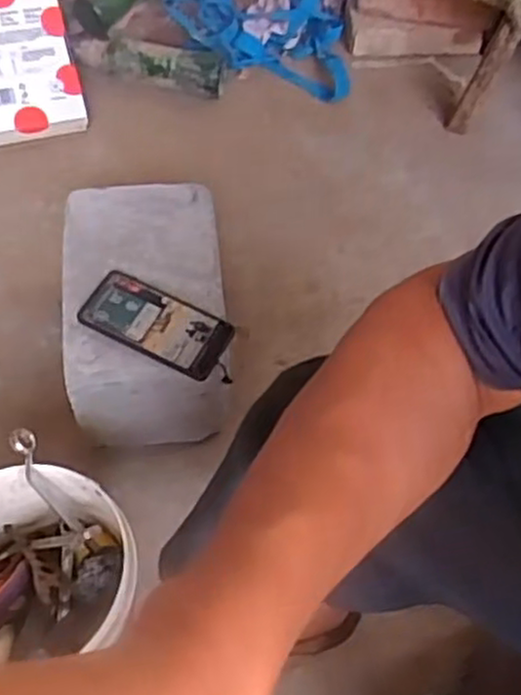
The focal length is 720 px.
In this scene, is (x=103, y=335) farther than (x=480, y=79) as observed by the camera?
No

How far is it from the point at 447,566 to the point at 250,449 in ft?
0.443

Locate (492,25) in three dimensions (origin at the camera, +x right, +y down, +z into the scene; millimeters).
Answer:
(369, -510, 1184)

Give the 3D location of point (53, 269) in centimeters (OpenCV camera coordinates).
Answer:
(-29.6, -11.0, 104.1)

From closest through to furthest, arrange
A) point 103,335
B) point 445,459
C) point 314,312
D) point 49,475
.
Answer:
point 445,459, point 49,475, point 103,335, point 314,312

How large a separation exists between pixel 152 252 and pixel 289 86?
531 mm

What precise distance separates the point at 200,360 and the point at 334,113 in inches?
24.79

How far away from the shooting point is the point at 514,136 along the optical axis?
113.8 cm

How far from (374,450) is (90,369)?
1.716 feet

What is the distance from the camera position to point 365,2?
46.38 inches

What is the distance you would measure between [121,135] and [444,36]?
21.46 inches

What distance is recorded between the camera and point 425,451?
321mm

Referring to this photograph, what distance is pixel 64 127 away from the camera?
1152mm

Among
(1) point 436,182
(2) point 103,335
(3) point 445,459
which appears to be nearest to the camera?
(3) point 445,459

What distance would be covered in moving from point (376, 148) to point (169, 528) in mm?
681

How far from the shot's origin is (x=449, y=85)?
1196mm

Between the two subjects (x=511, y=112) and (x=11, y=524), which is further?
(x=511, y=112)

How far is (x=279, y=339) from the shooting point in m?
0.977

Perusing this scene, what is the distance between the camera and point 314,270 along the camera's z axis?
3.416 feet

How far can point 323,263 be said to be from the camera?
1.049 metres

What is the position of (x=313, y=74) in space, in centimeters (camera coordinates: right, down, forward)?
(8.8, -45.0, 122.4)

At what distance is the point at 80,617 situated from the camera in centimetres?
66.2

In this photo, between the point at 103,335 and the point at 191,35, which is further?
the point at 191,35
